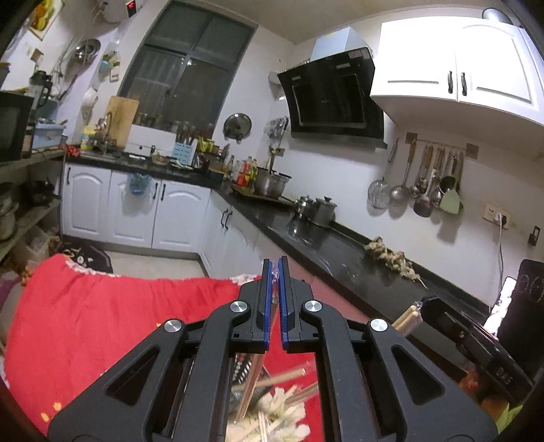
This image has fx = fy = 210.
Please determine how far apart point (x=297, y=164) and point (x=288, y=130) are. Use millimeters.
about 417 millimeters
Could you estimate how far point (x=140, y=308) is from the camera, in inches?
about 15.5 inches
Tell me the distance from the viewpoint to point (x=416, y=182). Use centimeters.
about 85.6 centimeters
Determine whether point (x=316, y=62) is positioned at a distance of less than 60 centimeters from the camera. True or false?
false
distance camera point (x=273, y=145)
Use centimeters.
about 201.1 centimeters
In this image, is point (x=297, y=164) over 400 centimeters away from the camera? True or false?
false
